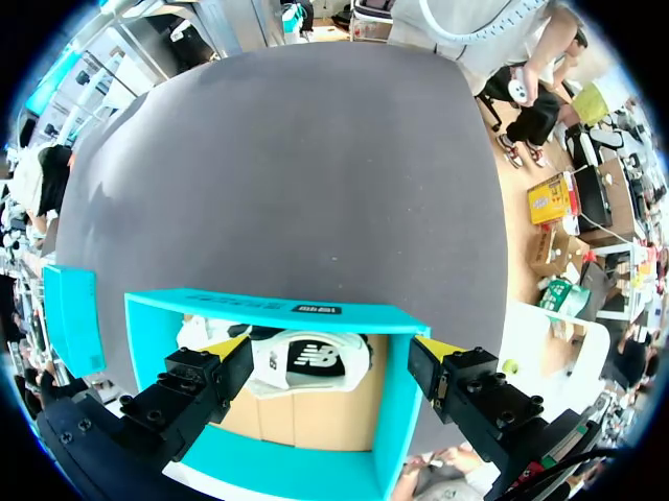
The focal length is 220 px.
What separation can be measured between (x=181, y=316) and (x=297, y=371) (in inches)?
9.42

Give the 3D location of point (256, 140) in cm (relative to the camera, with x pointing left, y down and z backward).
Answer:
(14.1, -21.4, -35.3)

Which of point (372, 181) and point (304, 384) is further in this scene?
point (372, 181)

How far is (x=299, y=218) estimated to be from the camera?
0.337m

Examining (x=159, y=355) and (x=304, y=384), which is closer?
(x=304, y=384)

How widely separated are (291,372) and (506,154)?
1778 mm

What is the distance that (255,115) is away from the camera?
0.359m

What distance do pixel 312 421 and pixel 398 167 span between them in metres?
0.460

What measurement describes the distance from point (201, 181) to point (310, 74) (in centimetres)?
32.8

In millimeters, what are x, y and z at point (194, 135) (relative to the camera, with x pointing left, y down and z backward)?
(301, -265, -362)

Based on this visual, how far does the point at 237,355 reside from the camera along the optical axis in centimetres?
9.1

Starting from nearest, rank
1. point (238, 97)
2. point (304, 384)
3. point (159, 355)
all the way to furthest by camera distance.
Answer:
1. point (304, 384)
2. point (159, 355)
3. point (238, 97)

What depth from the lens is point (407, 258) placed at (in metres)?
0.327

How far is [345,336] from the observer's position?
0.782 feet

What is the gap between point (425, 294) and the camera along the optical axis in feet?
1.053

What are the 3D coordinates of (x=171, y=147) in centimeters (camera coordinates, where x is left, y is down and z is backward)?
(36.9, -24.9, -36.3)

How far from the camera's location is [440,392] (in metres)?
0.071

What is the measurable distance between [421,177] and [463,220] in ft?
0.338

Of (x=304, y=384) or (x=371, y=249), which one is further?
(x=371, y=249)

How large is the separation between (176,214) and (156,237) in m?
0.071

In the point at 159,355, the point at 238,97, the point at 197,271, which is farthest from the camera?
the point at 238,97

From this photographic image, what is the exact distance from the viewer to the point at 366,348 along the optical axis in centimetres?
23.9

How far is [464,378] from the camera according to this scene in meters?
0.061
